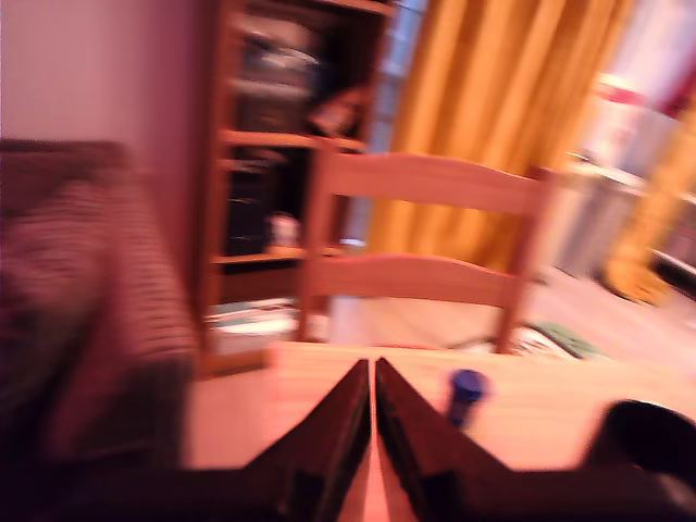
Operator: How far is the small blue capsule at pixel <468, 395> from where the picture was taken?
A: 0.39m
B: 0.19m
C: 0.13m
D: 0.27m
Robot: A
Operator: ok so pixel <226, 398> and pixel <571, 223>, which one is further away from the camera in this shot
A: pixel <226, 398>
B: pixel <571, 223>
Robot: B
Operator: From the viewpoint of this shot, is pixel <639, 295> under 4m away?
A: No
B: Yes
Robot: B
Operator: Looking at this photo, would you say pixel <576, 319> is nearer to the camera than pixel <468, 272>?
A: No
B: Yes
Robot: A
